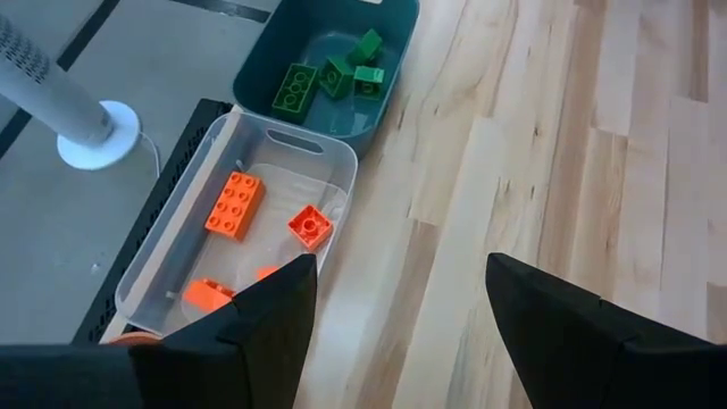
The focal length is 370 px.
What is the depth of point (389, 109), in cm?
43.7
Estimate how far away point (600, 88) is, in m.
0.448
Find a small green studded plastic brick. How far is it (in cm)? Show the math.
Position in the image: (336, 73)
Edges: (332, 97), (340, 57)
Size in pixels = sqrt((340 - 332)^2 + (97 - 57)^2) = 41 px
Real size: about 4.5 cm
Depth = focal length * real size / size in pixels = 370 * 4.5 / 41 = 40.6 cm
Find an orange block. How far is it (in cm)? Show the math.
Position in the image: (243, 191)
Edges: (222, 233), (251, 176)
Size in pixels = sqrt((251 - 222)^2 + (233 - 176)^2) = 64 px
Real size: about 6.3 cm
Depth = focal length * real size / size in pixels = 370 * 6.3 / 64 = 36.4 cm
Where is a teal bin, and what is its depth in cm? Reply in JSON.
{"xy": [314, 30], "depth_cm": 46.0}
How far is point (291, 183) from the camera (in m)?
0.398
